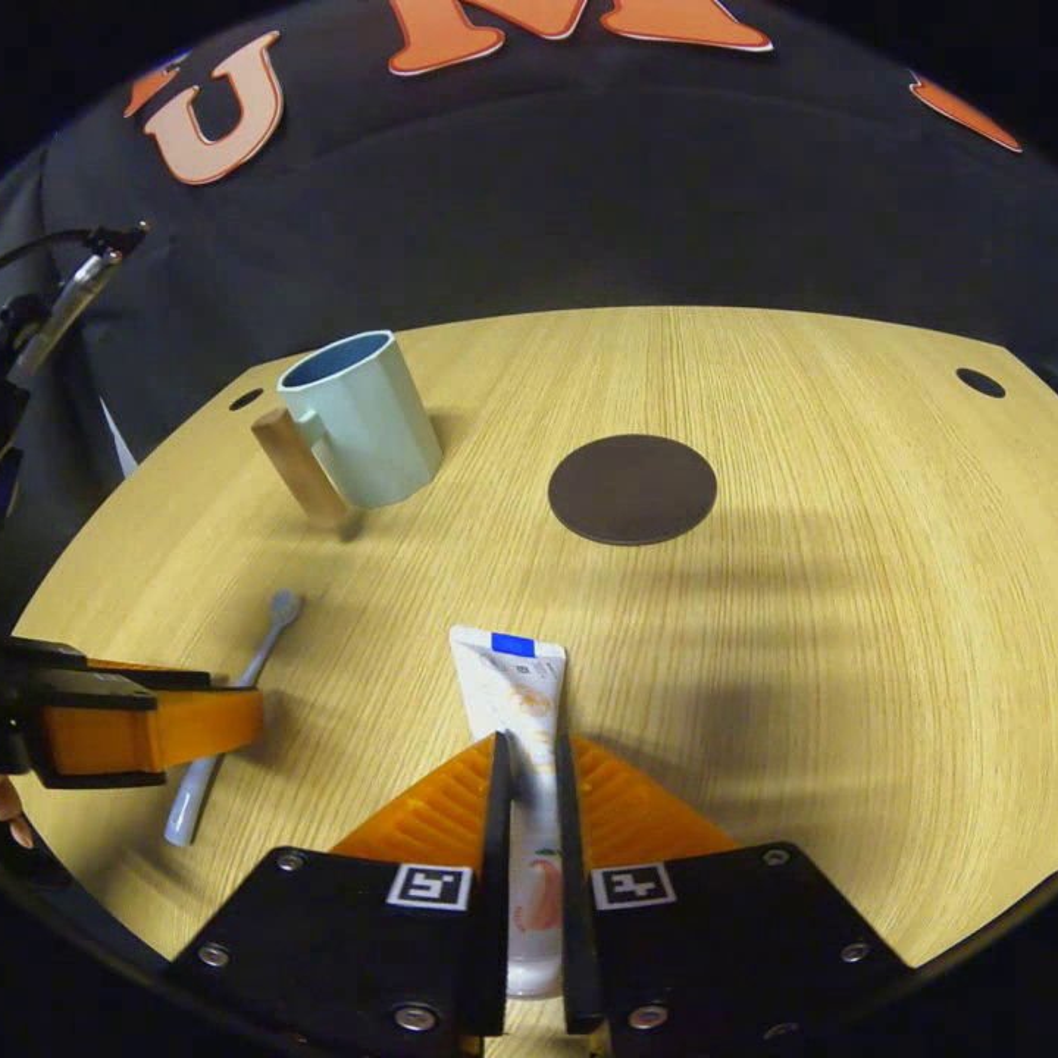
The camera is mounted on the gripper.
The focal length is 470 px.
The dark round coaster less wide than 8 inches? Yes.
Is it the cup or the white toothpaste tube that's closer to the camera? I'd say the white toothpaste tube.
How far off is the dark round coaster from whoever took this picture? Estimated at 9.7 inches.
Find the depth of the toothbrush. 5.6 inches from the camera.
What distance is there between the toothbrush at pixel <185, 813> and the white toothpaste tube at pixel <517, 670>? I get 7.5 inches.
